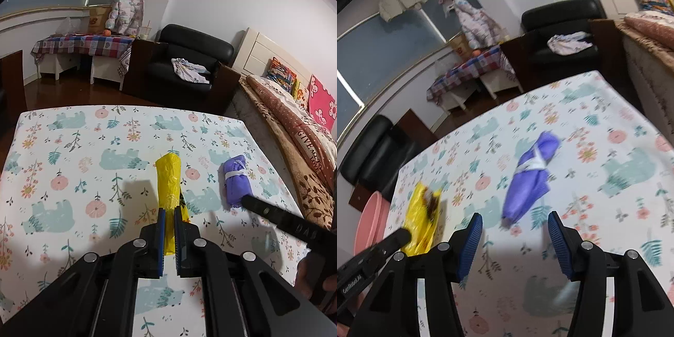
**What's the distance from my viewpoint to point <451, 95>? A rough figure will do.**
It's 181 cm away.

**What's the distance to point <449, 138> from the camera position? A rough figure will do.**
I'd estimate 31 cm.

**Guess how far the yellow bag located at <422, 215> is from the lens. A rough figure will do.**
About 15 cm from the camera.

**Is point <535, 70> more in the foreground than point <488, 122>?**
No.

